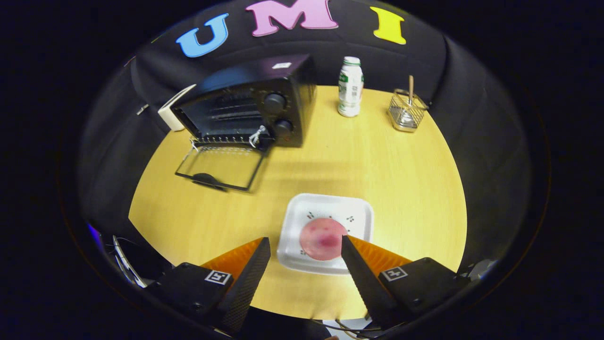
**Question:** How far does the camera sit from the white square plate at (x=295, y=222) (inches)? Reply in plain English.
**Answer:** The distance between the lens and the white square plate at (x=295, y=222) is 10.6 in.

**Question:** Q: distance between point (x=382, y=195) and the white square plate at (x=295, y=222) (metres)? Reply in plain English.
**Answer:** The 3D distance between point (x=382, y=195) and the white square plate at (x=295, y=222) comes to 0.175 m.

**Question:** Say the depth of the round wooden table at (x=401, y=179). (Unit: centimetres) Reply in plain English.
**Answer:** The range from the camera to the round wooden table at (x=401, y=179) is 27.9 cm.

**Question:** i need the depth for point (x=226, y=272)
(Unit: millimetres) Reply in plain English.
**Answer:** The distance between the lens and point (x=226, y=272) is 73 mm.

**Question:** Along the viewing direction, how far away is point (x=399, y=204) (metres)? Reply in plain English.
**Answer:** The camera is separated from point (x=399, y=204) by 0.254 m.

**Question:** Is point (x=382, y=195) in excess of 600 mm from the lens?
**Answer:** No.

